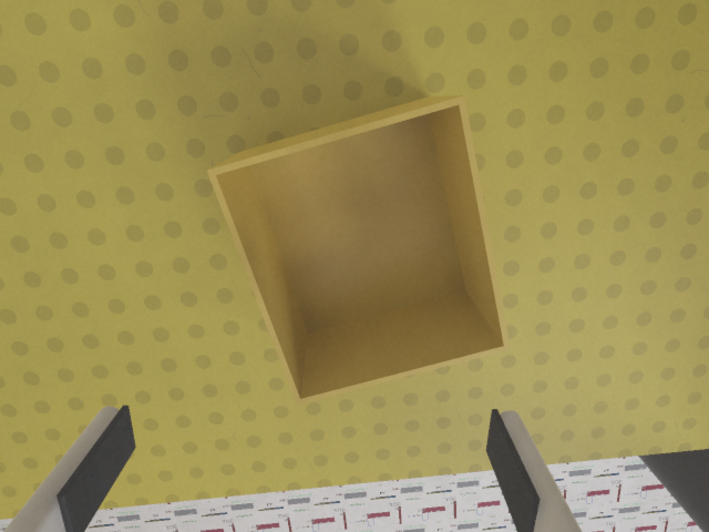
From this vantage point, how far off is the spot at pixel [399, 165]? 0.229 m.
Say how far the spot at pixel [595, 43] is from the spot at pixel [224, 59]. 0.173 m.
How far away does the spot at pixel [482, 507] sit from the point where this was shot? 1.478 m.
Report the point-to-point distance between the spot at pixel [448, 33] and the spot at pixel [482, 507]. 1.581 m.
Is the spot at pixel [224, 59] less than 0.4 m from the camera? Reply YES or NO. YES.
For my depth test, please say which of the spot at pixel [221, 170] and the spot at pixel [113, 279] is the farther object. The spot at pixel [113, 279].
If I drew a straight line from the spot at pixel [221, 170] to the spot at pixel [113, 279], how long would it be? 0.120 m.
The spot at pixel [595, 43] — depth? 0.217 m.
